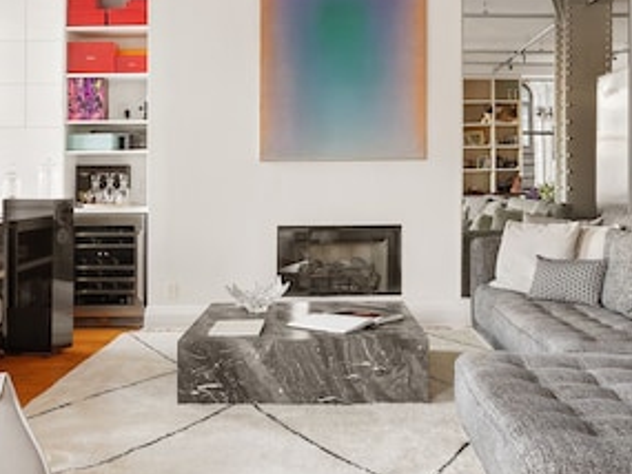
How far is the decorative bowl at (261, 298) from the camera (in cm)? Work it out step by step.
Edges: (227, 293), (288, 286)
Physical size ~ 32.8 cm
Size in pixels = sqrt((288 - 227)**2 + (293 - 286)**2) = 61 px
Focal length ~ 850 px
Distance = focal length * physical size / size in pixels = 850 * 32.8 / 61 = 457.0 cm
